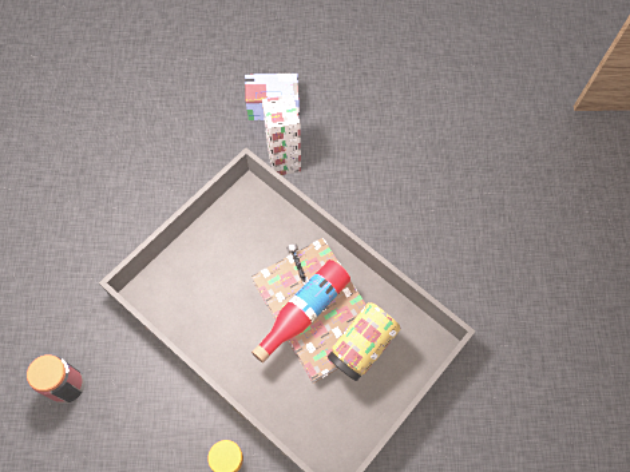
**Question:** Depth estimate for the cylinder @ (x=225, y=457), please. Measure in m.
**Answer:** roughly 1.24 m

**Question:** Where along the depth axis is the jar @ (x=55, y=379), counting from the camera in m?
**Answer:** roughly 1.21 m

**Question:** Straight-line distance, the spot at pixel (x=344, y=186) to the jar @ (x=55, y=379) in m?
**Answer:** roughly 0.68 m

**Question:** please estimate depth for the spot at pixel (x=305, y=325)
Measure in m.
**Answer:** roughly 1.29 m

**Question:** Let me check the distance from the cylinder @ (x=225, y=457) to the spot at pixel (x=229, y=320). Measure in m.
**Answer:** roughly 0.27 m

